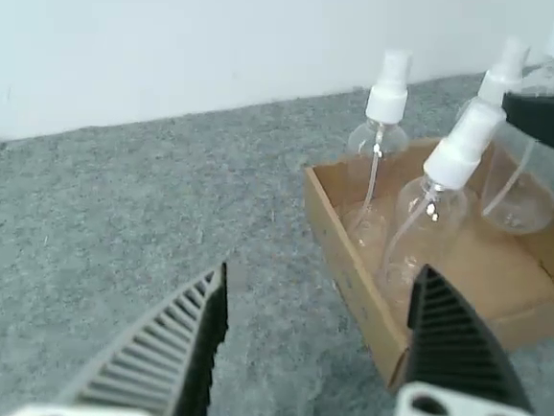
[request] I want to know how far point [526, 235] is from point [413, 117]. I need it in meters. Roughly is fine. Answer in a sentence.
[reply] The distance of point [526, 235] from point [413, 117] is about 0.20 meters.
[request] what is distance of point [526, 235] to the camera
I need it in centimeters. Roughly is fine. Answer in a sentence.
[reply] Point [526, 235] lies at roughly 32 centimeters from the camera.
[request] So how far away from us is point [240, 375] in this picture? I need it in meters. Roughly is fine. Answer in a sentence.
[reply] Seen from the camera, point [240, 375] lies at a depth of 0.25 meters.
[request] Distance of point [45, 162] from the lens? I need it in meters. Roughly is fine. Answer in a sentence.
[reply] Looking through the camera, point [45, 162] is about 0.38 meters away.
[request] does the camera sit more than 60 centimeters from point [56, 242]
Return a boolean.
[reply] False
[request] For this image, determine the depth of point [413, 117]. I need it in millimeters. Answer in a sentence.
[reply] Point [413, 117] appears at a camera distance of 473 millimeters.
